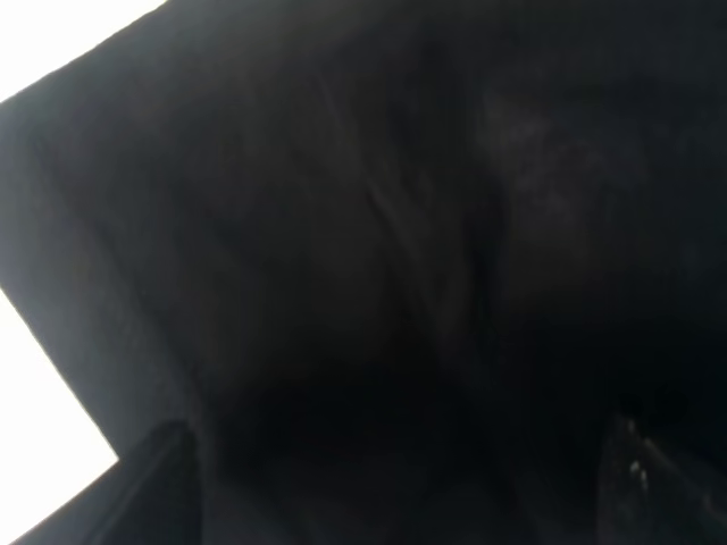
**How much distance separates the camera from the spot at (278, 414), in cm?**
12.8 cm

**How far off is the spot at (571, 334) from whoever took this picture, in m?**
0.120 m

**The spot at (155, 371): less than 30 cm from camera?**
Yes

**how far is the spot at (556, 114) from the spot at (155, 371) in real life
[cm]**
8.4 cm

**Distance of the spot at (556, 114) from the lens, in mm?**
115 mm

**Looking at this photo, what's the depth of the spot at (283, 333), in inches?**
5.0 in

